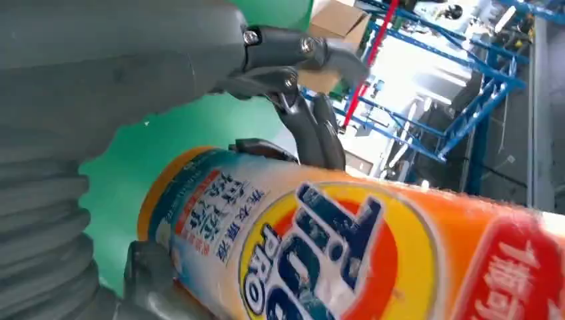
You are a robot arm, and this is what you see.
### Need depth of the point at (136,180) from the camera. Roughly is fine. Tell me briefly.
Estimated at 41 centimeters.

### Which has the larger distance to the camera, the point at (156,123) or the point at (355,18)? Answer in a sentence.
The more distant is the point at (355,18).

### Give me the range from the camera to the point at (126,195). Roughly is fine. Tell me briefly.
40 centimeters from the camera.

### distance the point at (156,123) and the point at (355,18)
Roughly is fine. Tell me briefly.
62 centimeters

